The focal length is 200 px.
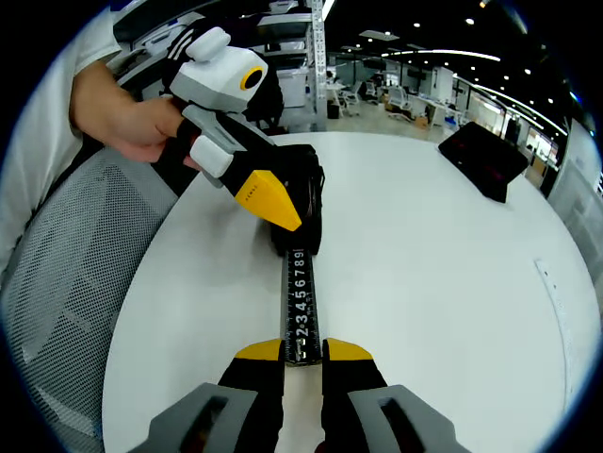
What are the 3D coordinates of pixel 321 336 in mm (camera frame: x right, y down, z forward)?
(13, 72, 136)

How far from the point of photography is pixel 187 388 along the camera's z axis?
0.333ft

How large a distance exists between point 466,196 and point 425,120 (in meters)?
4.458

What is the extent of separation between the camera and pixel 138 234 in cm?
21.5

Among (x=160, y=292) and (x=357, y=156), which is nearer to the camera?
(x=160, y=292)

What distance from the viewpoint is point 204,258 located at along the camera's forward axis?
7.62 inches

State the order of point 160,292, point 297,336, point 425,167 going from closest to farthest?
point 297,336 < point 160,292 < point 425,167

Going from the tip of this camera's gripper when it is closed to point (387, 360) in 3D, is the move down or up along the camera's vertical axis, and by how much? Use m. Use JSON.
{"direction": "down", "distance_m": 0.027}

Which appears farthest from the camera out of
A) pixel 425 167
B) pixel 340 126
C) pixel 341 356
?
pixel 340 126

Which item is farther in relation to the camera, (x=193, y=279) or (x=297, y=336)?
(x=193, y=279)

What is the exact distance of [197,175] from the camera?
1.133 feet

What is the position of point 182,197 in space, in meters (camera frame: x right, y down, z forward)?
(-0.208, -0.071, 0.287)

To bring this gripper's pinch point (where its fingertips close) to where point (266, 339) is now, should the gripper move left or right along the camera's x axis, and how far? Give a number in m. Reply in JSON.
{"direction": "left", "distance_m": 0.033}

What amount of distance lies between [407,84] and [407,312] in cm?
603.9

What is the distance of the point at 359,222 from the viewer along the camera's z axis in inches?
8.63

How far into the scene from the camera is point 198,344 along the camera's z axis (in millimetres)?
128

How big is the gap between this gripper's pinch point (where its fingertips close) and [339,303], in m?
0.039

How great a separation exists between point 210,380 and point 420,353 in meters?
0.160

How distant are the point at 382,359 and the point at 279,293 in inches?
3.90

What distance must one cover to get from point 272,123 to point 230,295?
3.082 feet

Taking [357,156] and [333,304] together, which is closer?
[333,304]

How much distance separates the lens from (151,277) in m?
0.174

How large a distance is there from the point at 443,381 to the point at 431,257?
126 millimetres

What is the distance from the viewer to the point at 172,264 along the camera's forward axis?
18.8 cm

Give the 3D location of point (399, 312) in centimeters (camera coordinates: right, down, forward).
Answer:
(7.7, 6.0, 14.3)

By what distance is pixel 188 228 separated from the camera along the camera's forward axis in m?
0.229

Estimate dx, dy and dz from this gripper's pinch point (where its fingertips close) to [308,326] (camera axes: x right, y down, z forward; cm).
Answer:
(-0.2, -0.8, -0.9)
